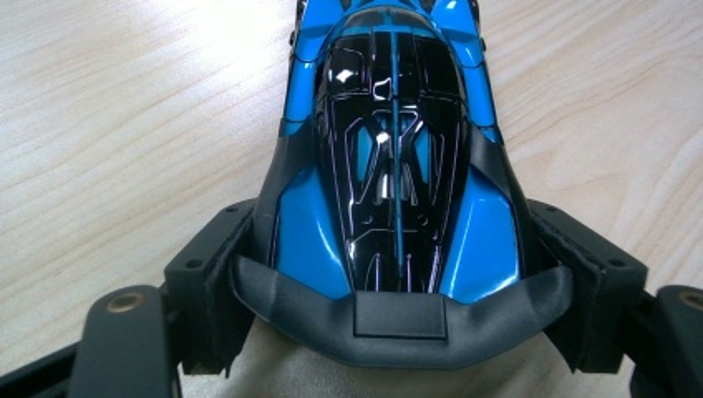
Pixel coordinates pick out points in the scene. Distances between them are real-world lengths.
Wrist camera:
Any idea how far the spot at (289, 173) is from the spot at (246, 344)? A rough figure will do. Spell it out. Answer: Five centimetres.
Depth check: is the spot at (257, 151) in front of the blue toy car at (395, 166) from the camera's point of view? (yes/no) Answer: No.
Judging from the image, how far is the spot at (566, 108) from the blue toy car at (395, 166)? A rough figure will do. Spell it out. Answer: Ten centimetres.
